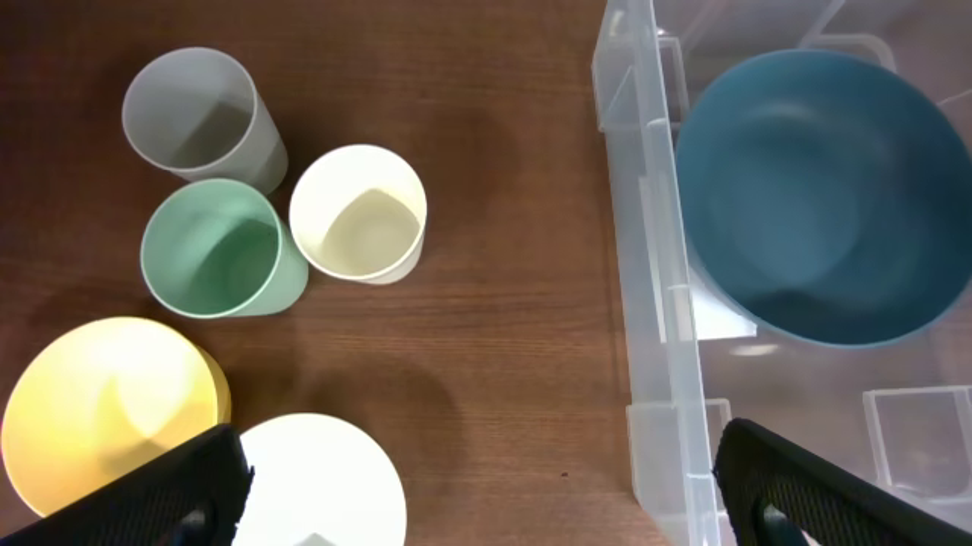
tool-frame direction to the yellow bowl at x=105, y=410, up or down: Down.
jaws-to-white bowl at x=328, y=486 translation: Left: 104 millimeters; down: 194 millimeters; forward: 157 millimeters.
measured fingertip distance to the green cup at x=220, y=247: 297 millimeters.
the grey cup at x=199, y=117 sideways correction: Left: 195 millimeters.
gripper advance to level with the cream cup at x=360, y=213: 262 millimeters.
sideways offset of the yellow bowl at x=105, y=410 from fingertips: Left: 253 millimeters.
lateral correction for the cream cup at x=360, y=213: Left: 90 millimeters.
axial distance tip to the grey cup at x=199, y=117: 272 millimeters.
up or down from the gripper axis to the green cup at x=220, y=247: Down.
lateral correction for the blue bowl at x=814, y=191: Right.
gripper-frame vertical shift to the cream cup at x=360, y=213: Down: 42 millimeters.
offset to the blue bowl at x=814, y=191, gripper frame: Right: 250 millimeters; down: 36 millimeters; forward: 295 millimeters.
